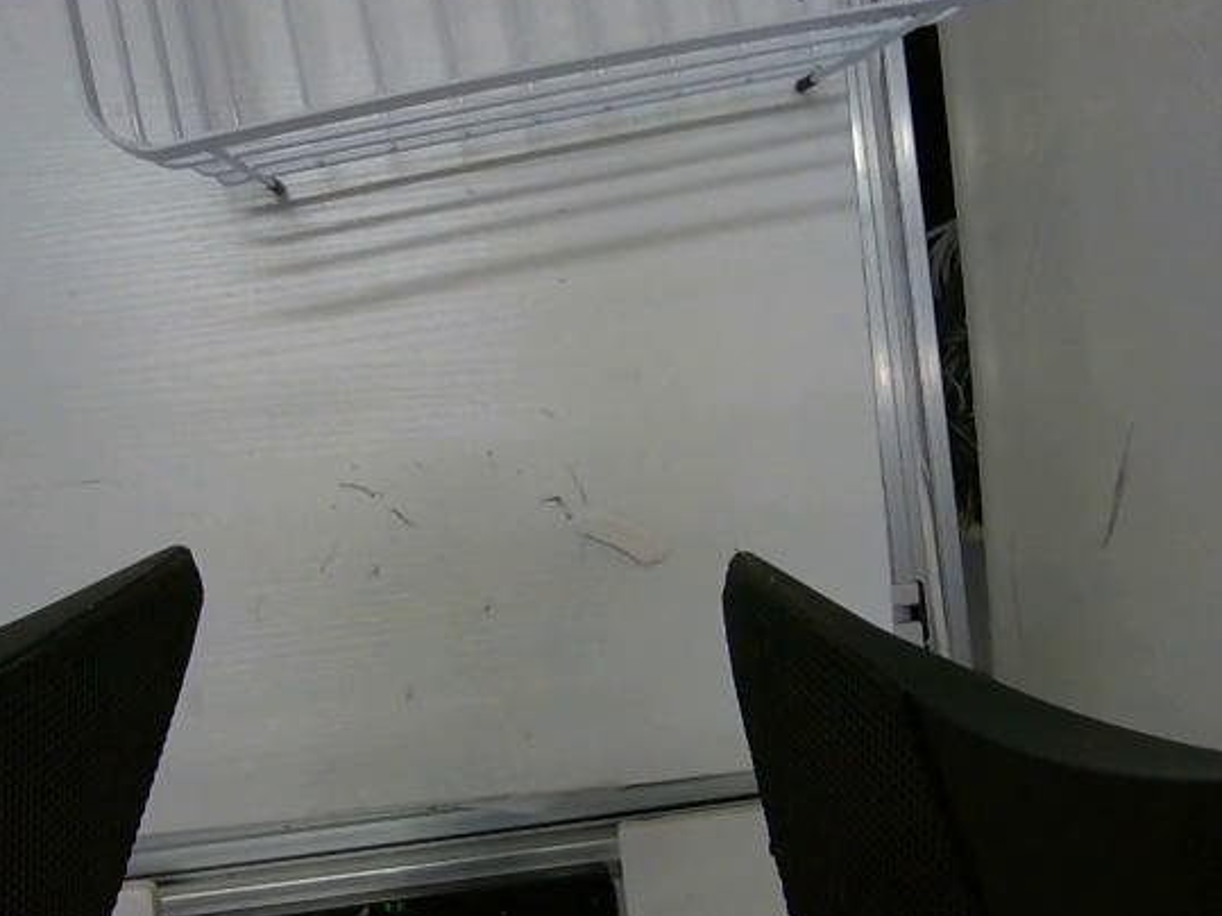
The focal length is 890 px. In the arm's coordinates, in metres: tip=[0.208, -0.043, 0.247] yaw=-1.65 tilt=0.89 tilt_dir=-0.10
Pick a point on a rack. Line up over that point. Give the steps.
Rack: at (279, 48)
Spot straight below the gripper: (470, 511)
Gap right in the picture ≈ -0.084 m
Gap up in the picture ≈ 0.199 m
Picture right, in the arm's axes = (cos(yaw), sin(yaw)) = (cos(-1.65), sin(-1.65)) = (-0.079, -0.997)
Picture up, in the arm's axes = (-sin(yaw), cos(yaw)) = (0.997, -0.079)
Move = gap right · picture right + gap up · picture up = -0.084 · (-0.079, -0.997) + 0.199 · (0.997, -0.079) = (0.205, 0.068) m
Goal = tip + move = (0.208, -0.043) + (0.205, 0.068) = (0.413, 0.025) m
Length of the move = √(0.205² + 0.068²) = 0.216 m
Lined up before the move (within 0.02 m)? 0.216 ≥ 0.02, so no
